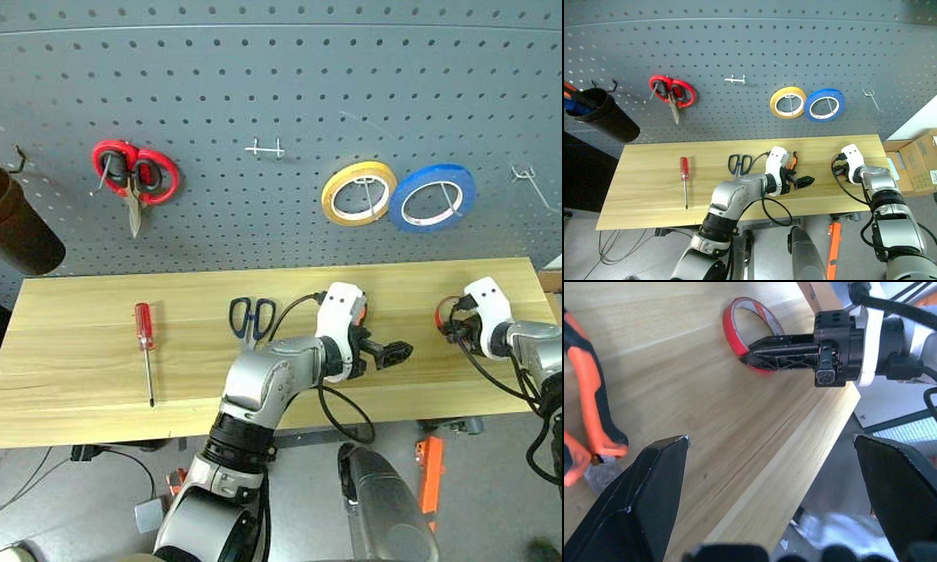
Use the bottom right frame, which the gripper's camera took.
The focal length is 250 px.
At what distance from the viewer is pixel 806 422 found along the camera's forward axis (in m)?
0.300

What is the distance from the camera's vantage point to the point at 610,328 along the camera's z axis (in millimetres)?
175

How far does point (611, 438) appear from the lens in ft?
0.441

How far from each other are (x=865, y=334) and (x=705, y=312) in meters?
0.149

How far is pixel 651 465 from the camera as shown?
72 millimetres

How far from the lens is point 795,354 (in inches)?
9.06

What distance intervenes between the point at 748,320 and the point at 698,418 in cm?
14.7

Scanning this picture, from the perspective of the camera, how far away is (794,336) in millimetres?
236

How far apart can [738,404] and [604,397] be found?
12.0 centimetres

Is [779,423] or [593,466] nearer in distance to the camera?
[593,466]

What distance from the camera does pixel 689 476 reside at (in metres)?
0.182

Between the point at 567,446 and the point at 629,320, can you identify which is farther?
the point at 629,320

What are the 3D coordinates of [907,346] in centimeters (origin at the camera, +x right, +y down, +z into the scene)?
(13.3, -6.5, 20.8)

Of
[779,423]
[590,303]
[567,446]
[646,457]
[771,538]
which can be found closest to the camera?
[646,457]

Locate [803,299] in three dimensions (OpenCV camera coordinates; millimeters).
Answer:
(94, -216, 432)

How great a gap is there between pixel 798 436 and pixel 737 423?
0.288ft

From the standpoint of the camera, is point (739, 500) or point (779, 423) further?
point (779, 423)

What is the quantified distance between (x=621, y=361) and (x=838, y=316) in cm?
18.1

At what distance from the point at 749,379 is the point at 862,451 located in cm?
17.0

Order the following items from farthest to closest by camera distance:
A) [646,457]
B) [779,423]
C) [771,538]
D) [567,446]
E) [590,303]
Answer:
[779,423], [771,538], [590,303], [567,446], [646,457]

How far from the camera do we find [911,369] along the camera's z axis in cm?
21.0

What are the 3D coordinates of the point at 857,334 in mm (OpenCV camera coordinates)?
(89, -73, 205)

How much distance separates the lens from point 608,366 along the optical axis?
0.166 meters
